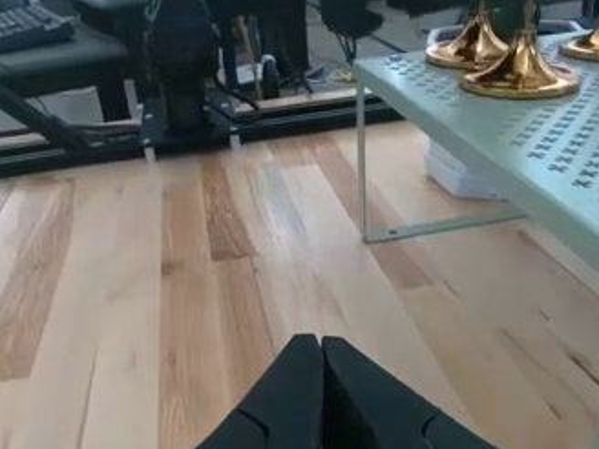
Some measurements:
What's the straight distance from the spot at (x=203, y=409) over to the spot at (x=382, y=380)?
[A] 28.7 cm [B] 54.5 cm
Answer: [A]
Compute the norm of the vector from the spot at (x=492, y=44) to the spot at (x=221, y=448).
[A] 9.5 cm [B] 38.5 cm [C] 4.7 cm [D] 19.1 cm
Answer: [B]
ok so the spot at (x=382, y=380) and the spot at (x=501, y=313), which one is further away from the camera in this shot
[A] the spot at (x=382, y=380) [B] the spot at (x=501, y=313)
Answer: [B]
I'd like the distance from the camera to the spot at (x=221, y=448).
[A] 12.8 cm [B] 6.4 cm [C] 25.4 cm [D] 3.2 cm
Answer: [B]
